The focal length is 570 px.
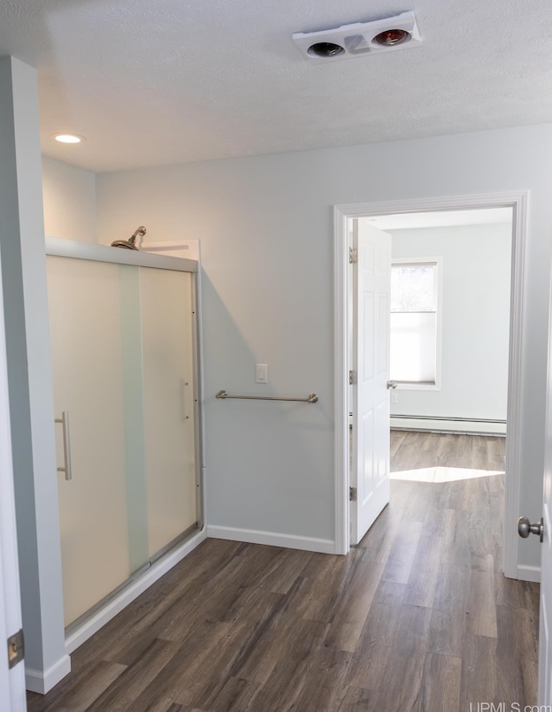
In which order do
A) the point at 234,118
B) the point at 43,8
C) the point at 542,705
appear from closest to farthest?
1. the point at 542,705
2. the point at 43,8
3. the point at 234,118

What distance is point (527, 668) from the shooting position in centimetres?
231

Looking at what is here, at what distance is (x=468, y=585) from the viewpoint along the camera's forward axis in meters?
3.00

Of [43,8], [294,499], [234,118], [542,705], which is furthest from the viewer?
[294,499]

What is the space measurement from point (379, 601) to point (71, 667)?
146 cm

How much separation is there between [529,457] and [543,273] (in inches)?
37.5

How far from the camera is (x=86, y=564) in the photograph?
261cm

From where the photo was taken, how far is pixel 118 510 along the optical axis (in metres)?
2.83

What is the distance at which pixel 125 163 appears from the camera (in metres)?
3.46

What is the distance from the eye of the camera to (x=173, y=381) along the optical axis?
10.9ft

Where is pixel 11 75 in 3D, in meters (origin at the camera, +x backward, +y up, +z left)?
(-2.02, 1.00, 0.94)

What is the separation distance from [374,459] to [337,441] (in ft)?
2.07

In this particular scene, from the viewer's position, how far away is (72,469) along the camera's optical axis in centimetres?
250

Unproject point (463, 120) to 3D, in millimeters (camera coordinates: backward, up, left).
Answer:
(-2762, 1141, -908)

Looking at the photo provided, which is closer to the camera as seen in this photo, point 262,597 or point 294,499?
point 262,597

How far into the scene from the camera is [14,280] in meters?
2.06

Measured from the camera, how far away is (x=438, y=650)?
2.44 m

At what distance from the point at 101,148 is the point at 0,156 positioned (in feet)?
3.78

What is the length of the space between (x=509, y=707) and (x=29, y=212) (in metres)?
2.54

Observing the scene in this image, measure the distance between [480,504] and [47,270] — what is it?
3.45 m

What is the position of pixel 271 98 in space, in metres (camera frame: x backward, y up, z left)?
(-2.42, 1.10, 0.02)

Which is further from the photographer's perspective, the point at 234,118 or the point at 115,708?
the point at 234,118

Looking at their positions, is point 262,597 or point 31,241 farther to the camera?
point 262,597
